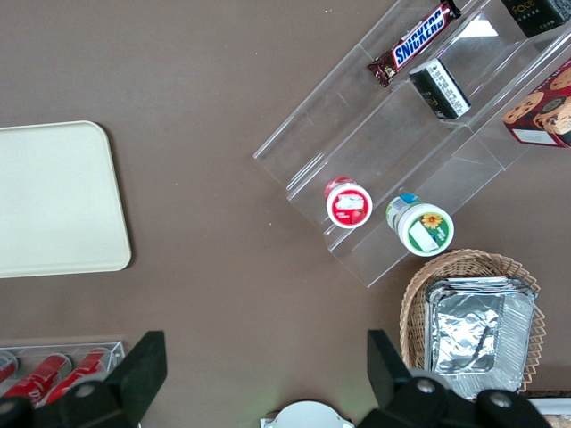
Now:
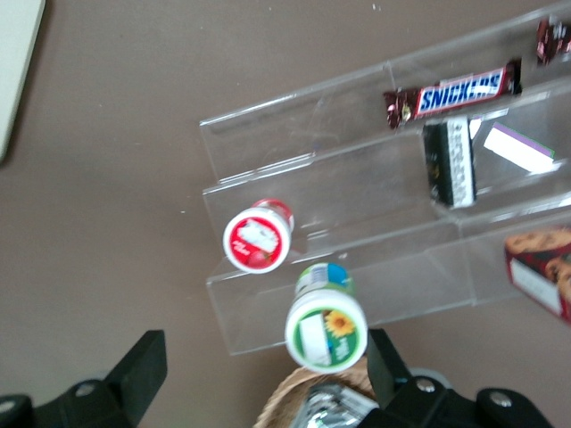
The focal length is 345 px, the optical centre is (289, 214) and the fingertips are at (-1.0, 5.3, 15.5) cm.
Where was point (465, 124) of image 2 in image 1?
[437, 62]
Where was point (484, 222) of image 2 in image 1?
[483, 115]
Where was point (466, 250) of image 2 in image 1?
[480, 138]
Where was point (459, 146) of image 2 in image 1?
[441, 78]
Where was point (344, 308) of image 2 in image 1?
[429, 210]
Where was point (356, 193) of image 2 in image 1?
[388, 144]
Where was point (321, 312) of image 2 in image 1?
[418, 219]
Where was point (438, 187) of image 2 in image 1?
[441, 111]
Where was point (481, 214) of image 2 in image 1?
[478, 111]
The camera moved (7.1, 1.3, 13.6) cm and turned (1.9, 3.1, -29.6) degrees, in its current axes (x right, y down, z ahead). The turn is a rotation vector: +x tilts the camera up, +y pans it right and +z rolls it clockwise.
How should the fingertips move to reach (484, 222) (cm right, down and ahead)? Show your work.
In image 1: (483, 115)
Lens distortion: small
With the camera's turn undone = (483, 115) rotated by (-1.9, -3.1, 29.6) degrees = (479, 230)
Disparity in y = 230 - 222 = 8 px, too small to triangulate
Depth by eye ≈ 28.9 cm
Right of the camera = (x - centre x) × depth / focal length = (484 - 289) × 28.9 / 345 = 16.3 cm
Down from the camera = (y - centre y) × depth / focal length = (222 - 214) × 28.9 / 345 = 0.7 cm
Offset = (right, down, depth) - fingertips = (16.3, 0.7, 28.9) - (-1.0, 5.3, 15.5) = (17.3, -4.6, 13.4) cm
Between the fingers? no
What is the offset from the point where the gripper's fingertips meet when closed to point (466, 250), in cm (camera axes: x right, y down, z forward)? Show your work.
In image 1: (480, 138)
Lens distortion: small
With the camera's turn undone = (480, 138) rotated by (-1.9, -3.1, 29.6) degrees = (466, 248)
Disparity in y = 248 - 250 = -2 px, too small to triangulate
Depth by eye ≈ 29.5 cm
Right of the camera = (x - centre x) × depth / focal length = (466 - 289) × 29.5 / 345 = 15.1 cm
Down from the camera = (y - centre y) × depth / focal length = (250 - 214) × 29.5 / 345 = 3.1 cm
Offset = (right, down, depth) - fingertips = (15.1, 3.1, 29.5) - (-1.0, 5.3, 15.5) = (16.1, -2.2, 14.0) cm
Between the fingers? no
